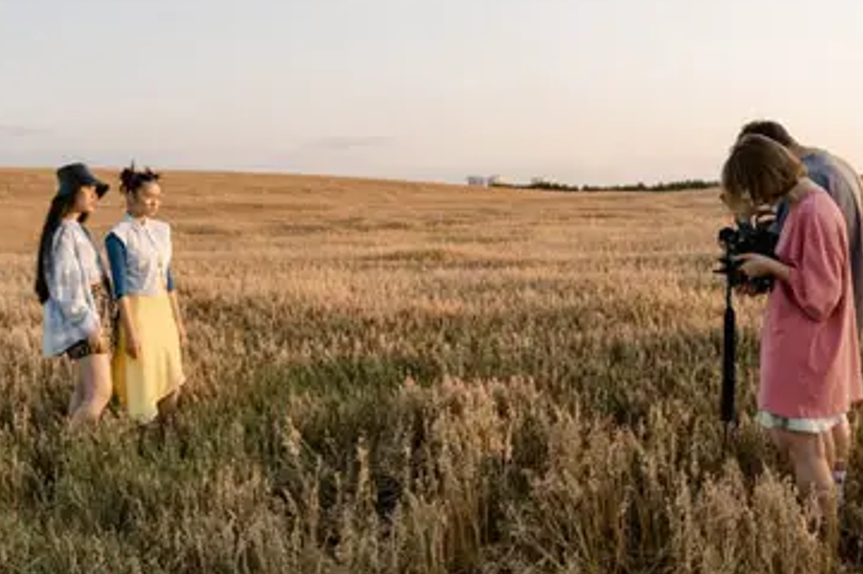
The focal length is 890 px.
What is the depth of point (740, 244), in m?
3.998
